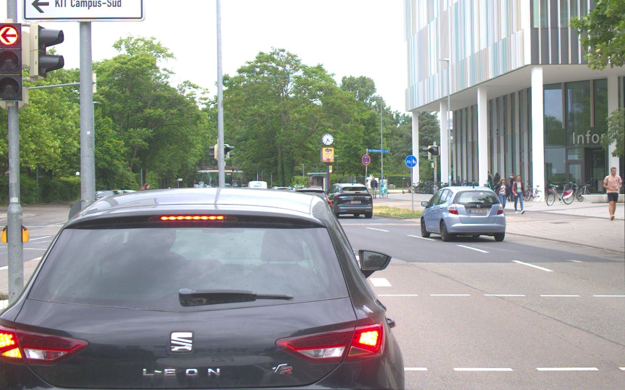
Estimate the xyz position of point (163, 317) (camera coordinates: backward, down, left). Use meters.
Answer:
(-4.13, 0.47, 0.55)

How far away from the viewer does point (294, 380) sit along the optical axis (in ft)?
13.3

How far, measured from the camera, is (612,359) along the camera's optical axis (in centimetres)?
943

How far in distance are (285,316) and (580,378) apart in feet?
16.6

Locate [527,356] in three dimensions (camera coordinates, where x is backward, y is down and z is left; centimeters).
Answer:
(-966, 142, -188)

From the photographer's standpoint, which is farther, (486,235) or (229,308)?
(486,235)

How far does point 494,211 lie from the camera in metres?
29.0

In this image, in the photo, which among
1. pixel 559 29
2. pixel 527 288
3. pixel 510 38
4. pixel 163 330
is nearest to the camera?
pixel 163 330

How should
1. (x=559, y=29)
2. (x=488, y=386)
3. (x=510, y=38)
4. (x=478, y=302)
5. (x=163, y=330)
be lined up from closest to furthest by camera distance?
(x=163, y=330) < (x=488, y=386) < (x=478, y=302) < (x=559, y=29) < (x=510, y=38)

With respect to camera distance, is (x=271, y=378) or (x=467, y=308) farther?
(x=467, y=308)

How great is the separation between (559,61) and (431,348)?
58.1 meters

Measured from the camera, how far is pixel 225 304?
412 centimetres

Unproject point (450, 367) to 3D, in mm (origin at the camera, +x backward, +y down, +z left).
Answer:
(-9108, 1429, -1146)

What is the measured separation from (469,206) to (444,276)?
11182mm

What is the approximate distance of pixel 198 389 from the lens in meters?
3.98

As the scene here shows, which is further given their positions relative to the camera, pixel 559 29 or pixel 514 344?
pixel 559 29

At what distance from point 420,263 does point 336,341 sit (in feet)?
56.4

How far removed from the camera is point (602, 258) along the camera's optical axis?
2271cm

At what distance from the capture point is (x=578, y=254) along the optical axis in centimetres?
2420

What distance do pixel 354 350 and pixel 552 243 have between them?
25130mm

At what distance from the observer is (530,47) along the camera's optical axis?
6689 centimetres

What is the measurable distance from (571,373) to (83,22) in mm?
9781

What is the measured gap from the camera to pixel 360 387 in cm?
419
